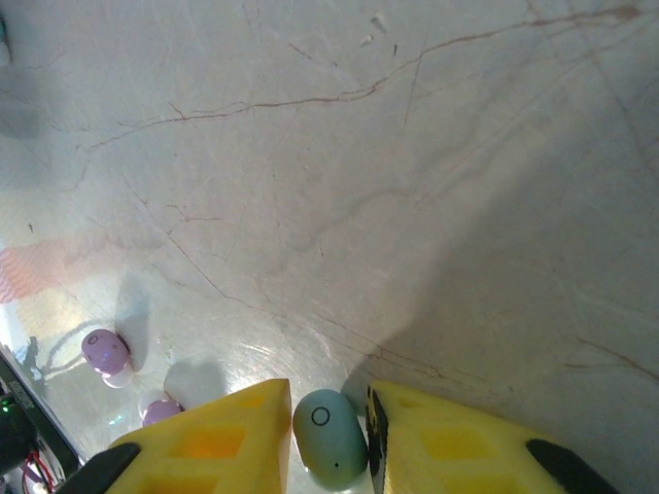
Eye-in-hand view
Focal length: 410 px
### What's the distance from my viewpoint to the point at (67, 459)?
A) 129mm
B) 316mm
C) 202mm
B)

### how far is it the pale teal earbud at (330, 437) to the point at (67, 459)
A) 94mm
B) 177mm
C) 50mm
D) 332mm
D)

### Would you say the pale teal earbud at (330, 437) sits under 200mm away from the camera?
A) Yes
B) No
A)

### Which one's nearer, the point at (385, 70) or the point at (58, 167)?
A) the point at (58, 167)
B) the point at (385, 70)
B)

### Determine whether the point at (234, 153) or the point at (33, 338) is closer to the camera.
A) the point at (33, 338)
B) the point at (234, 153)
B)

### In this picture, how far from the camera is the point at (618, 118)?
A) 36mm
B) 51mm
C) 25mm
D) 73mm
B)

